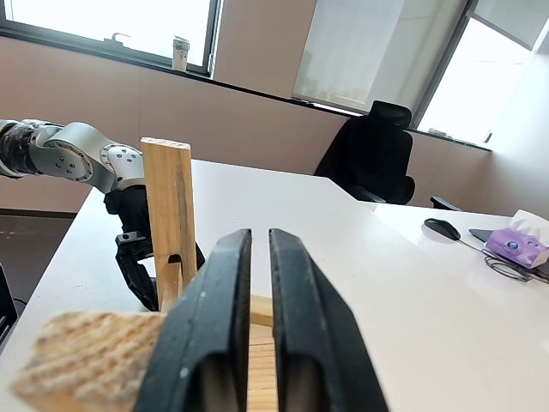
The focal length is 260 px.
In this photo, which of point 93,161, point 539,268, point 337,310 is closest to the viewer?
point 337,310

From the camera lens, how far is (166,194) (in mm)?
179

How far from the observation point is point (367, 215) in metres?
0.68

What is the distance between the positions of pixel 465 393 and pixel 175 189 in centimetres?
37.2

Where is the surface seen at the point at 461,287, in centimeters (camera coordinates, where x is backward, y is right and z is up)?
(-46.1, 34.0, -11.9)

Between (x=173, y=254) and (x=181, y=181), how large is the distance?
0.06 meters

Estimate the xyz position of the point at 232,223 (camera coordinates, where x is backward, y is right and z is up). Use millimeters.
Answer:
(-510, -74, -6)

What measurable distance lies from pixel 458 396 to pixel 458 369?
0.126 ft

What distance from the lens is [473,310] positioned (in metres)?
0.41

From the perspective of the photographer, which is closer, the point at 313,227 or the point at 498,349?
the point at 498,349

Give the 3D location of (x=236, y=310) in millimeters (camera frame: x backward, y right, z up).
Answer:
(-61, -8, -21)

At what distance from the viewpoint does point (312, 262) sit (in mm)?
73

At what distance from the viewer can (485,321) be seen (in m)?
0.39

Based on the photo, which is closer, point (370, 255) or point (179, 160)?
point (179, 160)

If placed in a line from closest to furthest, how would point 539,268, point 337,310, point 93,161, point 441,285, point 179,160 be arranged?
point 337,310, point 179,160, point 93,161, point 441,285, point 539,268

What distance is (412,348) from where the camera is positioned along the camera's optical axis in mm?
330

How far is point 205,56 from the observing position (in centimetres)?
138.4

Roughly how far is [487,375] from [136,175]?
1.567 feet

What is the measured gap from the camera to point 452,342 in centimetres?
34.7

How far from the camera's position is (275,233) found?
0.09 metres

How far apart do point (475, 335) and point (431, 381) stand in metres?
0.13

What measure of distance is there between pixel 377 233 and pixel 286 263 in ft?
1.91
